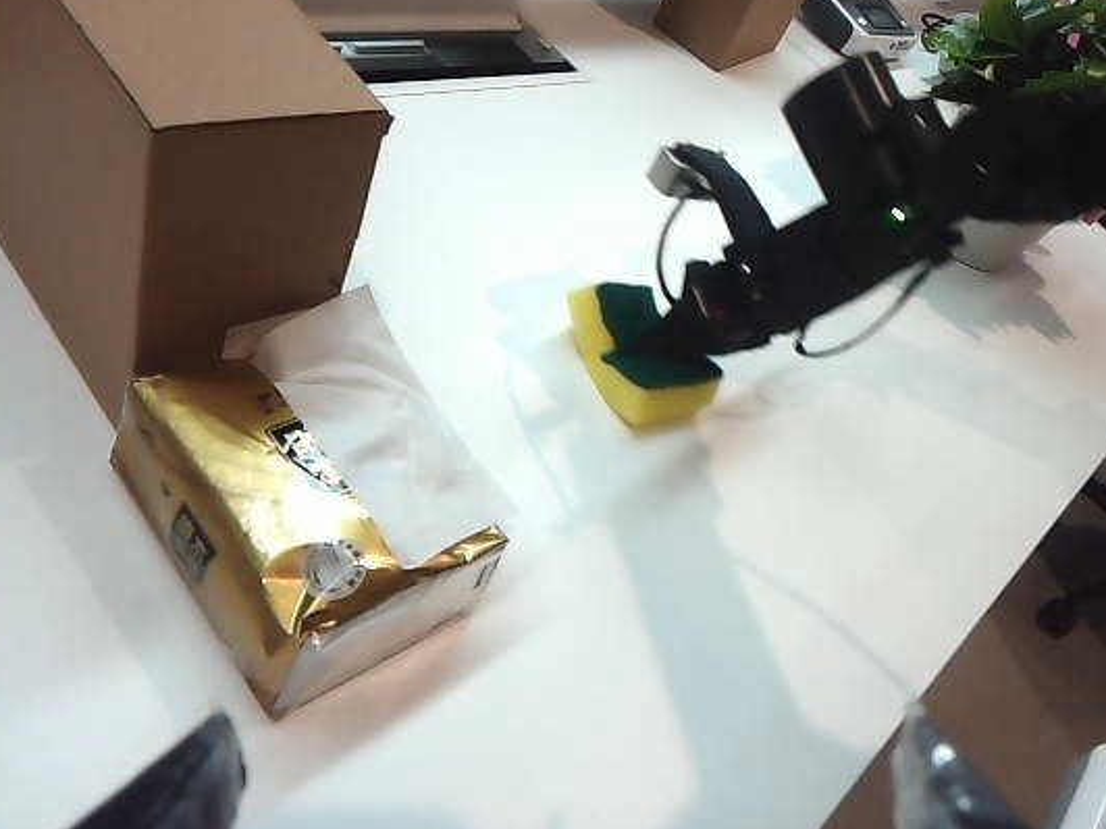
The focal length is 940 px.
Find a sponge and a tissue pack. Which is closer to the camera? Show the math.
Sponge: at (651, 389), depth: about 55.9 cm
Tissue pack: at (300, 582), depth: about 34.8 cm
Comparison: 34.8 < 55.9
Closer: tissue pack
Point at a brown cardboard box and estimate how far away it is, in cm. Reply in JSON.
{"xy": [179, 140], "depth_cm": 31.8}
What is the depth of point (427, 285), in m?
0.579
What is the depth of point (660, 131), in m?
0.868
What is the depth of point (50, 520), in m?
0.383
